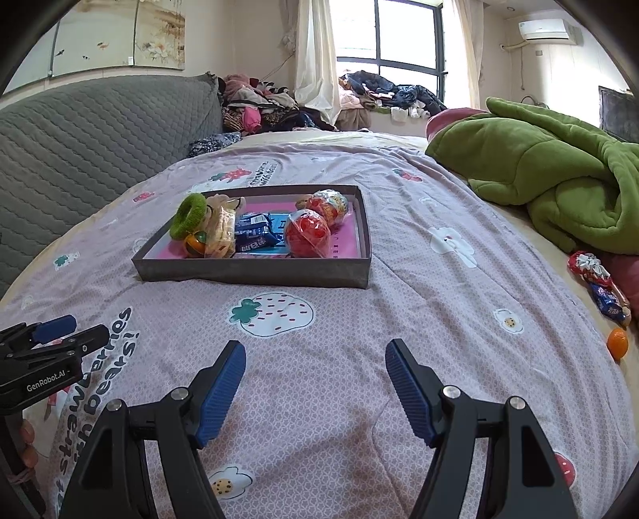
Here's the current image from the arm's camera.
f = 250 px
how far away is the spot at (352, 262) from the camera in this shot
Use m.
roughly 0.233 metres
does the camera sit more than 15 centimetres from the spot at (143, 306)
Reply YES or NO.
YES
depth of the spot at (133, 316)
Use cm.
roughly 21.2 centimetres
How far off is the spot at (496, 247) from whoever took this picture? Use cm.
roughly 28.5 centimetres
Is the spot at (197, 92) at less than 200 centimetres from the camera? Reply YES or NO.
YES
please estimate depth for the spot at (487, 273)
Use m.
roughly 0.246 metres
